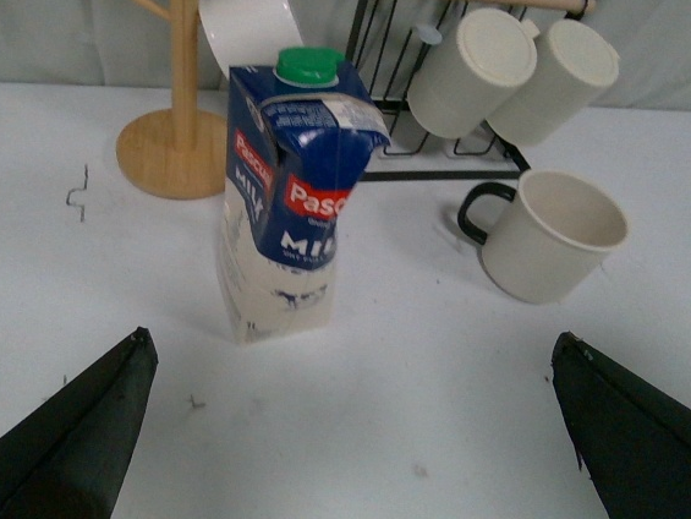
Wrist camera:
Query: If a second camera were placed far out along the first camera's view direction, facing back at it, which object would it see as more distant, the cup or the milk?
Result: The milk
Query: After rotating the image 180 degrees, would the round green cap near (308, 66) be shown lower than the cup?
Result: Yes
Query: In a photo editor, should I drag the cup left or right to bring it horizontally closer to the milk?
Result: Left
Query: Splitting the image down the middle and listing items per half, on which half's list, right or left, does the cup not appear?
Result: Left
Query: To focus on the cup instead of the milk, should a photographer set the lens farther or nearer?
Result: Farther
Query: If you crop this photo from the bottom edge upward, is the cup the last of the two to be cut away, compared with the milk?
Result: No
